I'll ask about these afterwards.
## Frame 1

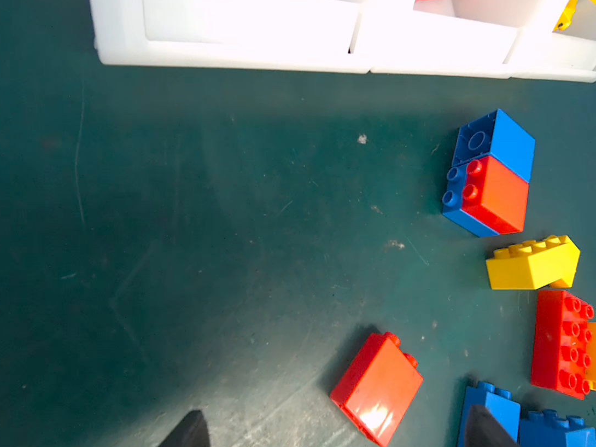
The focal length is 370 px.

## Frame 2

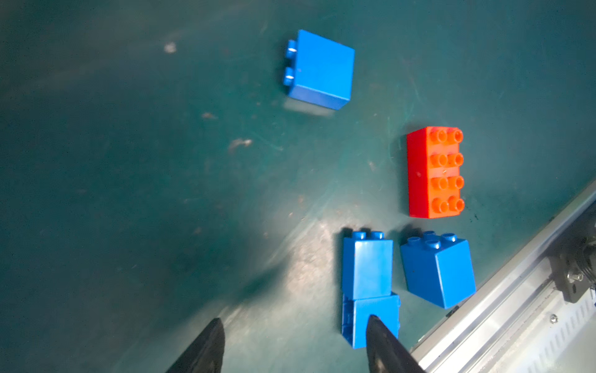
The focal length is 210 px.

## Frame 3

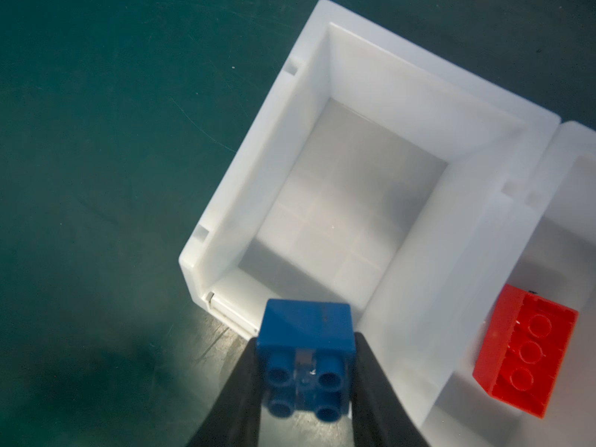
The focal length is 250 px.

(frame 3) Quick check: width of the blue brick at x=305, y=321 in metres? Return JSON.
{"value_m": 0.029}
